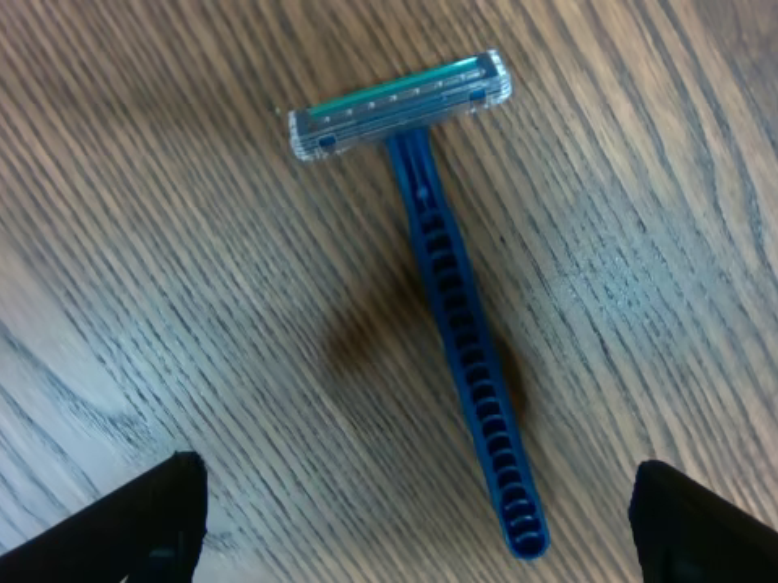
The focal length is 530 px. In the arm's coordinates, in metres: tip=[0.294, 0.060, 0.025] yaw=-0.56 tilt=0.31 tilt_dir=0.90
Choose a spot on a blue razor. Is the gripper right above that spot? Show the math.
Blue razor: pixel (391, 112)
Spot straight below the gripper: (414, 410)
Offset right in the picture ≈ -0.005 m
Offset up in the picture ≈ 0.068 m
Picture right, in the arm's axes = (cos(yaw), sin(yaw)) = (cos(-0.56), sin(-0.56)) = (0.847, -0.531)
Picture up, in the arm's axes = (-sin(yaw), cos(yaw)) = (0.531, 0.847)
Move = offset right * picture right + offset up * picture up = -0.005 * (0.847, -0.531) + 0.068 * (0.531, 0.847) = (0.032, 0.060) m
New position = tip + move = (0.294, 0.060) + (0.032, 0.060) = (0.326, 0.120) m
Distance to move = sqrt(0.032^2 + 0.060^2) = 0.068 m
Lined up (within 0.02 m)? 0.068 >= 0.02, so no
